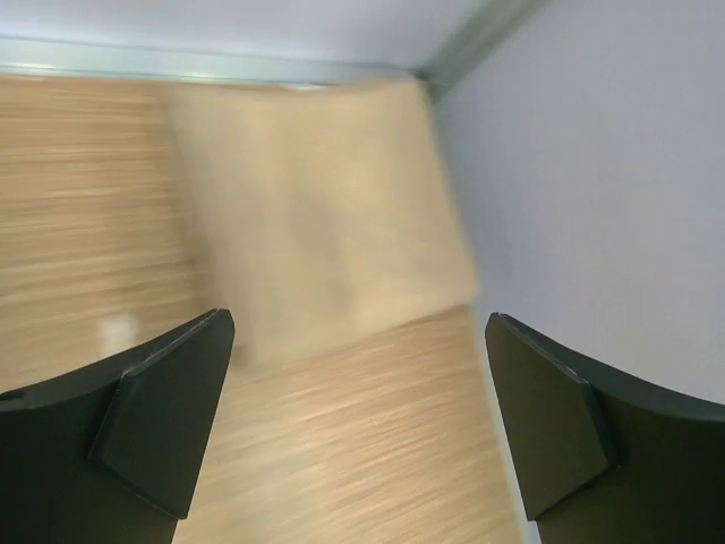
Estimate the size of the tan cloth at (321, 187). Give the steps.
True size: about 22.2 cm
Endpoints: (298, 91), (357, 339)
Size in pixels = sqrt((357 - 298)^2 + (339 - 91)^2) = 255 px
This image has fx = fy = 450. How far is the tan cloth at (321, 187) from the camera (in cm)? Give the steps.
Distance = focal length * true size / size in pixels = 450 * 22.2 / 255 = 39.2 cm
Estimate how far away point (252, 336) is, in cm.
33.4
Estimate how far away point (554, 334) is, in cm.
37.8
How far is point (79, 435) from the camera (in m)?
0.073
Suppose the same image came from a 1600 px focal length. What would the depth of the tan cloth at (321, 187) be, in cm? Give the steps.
Distance = focal length * true size / size in pixels = 1600 * 22.2 / 255 = 139.3 cm
